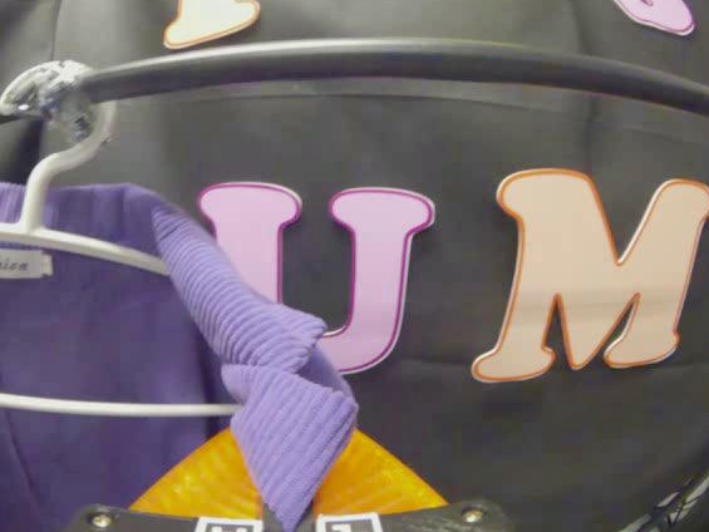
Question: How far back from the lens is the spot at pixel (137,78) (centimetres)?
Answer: Around 13.2 centimetres.

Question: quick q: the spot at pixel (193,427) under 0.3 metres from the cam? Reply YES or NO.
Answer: YES

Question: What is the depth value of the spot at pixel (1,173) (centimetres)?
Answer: Estimated at 40.9 centimetres.

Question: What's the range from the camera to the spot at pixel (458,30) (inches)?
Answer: About 17.1 inches from the camera.

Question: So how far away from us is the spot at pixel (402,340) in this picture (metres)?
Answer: 0.508 metres, roughly.

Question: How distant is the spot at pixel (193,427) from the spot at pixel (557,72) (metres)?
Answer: It's about 0.261 metres.

